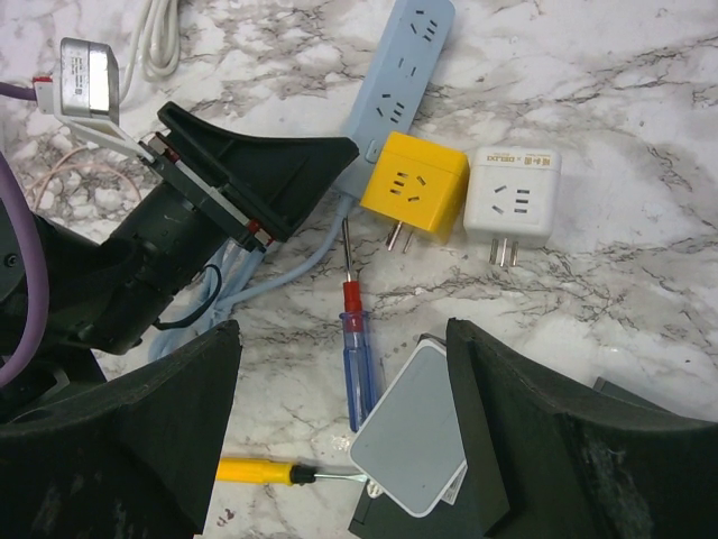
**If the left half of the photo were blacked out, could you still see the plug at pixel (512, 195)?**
yes

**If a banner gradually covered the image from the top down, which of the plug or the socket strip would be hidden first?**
the socket strip

